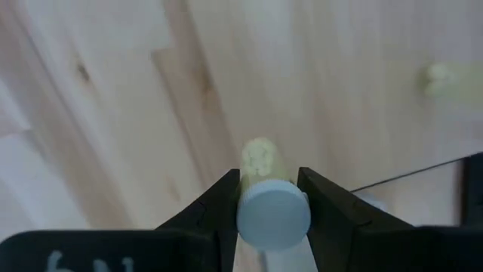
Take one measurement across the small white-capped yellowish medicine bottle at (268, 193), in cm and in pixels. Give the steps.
True size ≈ 2.1 cm
Edges: (241, 193), (303, 193)
Size in the image = 303 - 241 = 62 px
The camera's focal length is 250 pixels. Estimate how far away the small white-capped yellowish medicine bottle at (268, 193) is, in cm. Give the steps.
Depth = focal length * true size / size in the image = 250 * 2.1 / 62 = 8.5 cm
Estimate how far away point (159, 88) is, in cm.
19.2
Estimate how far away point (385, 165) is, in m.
0.18
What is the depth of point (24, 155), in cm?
20.0
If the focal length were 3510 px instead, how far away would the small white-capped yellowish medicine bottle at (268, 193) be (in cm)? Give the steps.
Depth = focal length * true size / size in the image = 3510 * 2.1 / 62 = 118.9 cm
